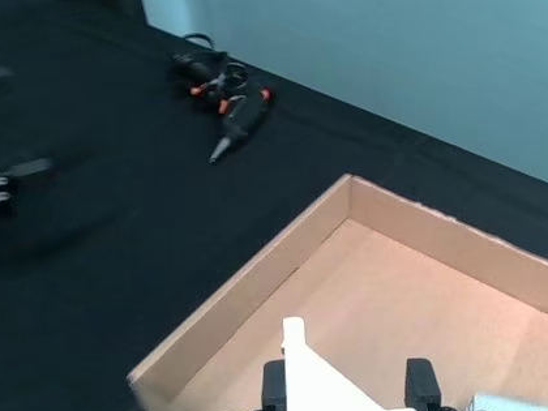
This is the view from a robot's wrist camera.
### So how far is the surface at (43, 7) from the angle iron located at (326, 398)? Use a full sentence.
The direct distance between the surface at (43, 7) and the angle iron located at (326, 398) works out to 74.9 centimetres.

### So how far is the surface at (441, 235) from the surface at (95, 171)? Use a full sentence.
The direct distance between the surface at (441, 235) and the surface at (95, 171) works out to 29.1 centimetres.

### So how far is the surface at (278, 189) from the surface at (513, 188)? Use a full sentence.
The direct distance between the surface at (278, 189) and the surface at (513, 188) works out to 19.5 centimetres.

